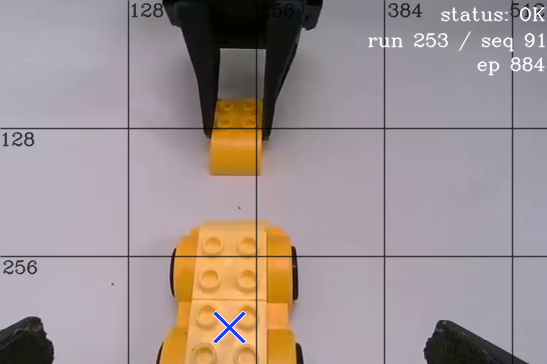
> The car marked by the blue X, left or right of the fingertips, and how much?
left 0.3 cm
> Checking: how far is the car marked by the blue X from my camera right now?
15.5 cm
